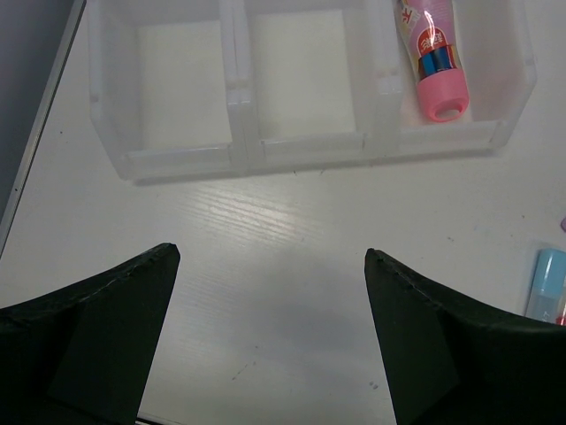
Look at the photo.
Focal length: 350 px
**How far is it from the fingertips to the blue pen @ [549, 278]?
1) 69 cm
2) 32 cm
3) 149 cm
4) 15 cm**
2)

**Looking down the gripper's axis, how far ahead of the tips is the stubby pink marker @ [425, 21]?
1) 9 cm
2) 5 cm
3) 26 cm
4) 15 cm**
3)

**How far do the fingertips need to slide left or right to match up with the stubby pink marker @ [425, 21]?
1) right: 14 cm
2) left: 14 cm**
1)

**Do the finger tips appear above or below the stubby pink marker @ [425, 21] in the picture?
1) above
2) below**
2)

